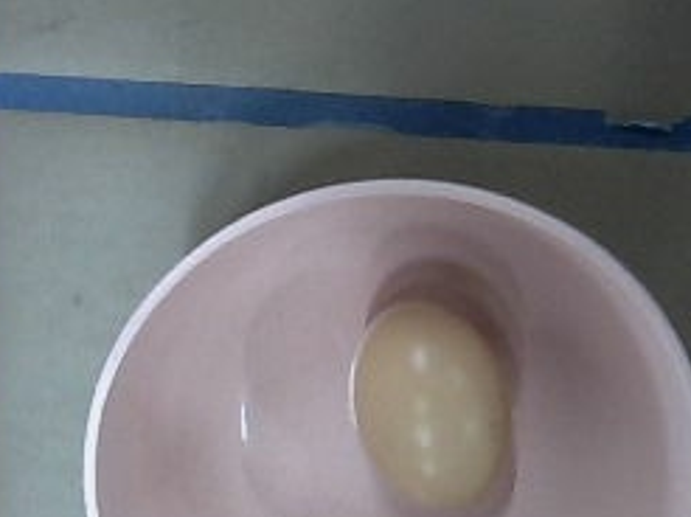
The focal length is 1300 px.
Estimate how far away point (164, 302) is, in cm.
30.1
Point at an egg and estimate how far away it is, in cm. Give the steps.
Position in the image: (428, 383)
Edge pixels: (431, 304), (431, 507)
Size in the image = 507 - 304 = 203 px
True size: about 5.3 cm
Depth = focal length * true size / size in the image = 1300 * 5.3 / 203 = 33.9 cm
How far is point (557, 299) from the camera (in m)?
0.347
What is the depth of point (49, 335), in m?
0.367
